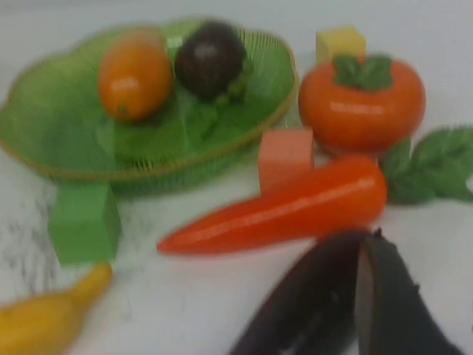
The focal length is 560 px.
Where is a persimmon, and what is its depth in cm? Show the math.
Location: (361, 97)
Endpoints: (298, 104), (425, 104)
Apparent size = 425 − 298 = 127 px
Actual size ≈ 8.4 cm
Depth = focal length × actual size ÷ apparent size = 560 × 8.4 ÷ 127 = 37.0 cm
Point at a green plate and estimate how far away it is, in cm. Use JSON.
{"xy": [158, 155], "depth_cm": 44.4}
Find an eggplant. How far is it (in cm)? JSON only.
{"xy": [301, 325], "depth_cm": 25.6}
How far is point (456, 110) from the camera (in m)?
0.446
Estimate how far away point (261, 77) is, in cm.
48.2
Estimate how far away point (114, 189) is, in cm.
38.7
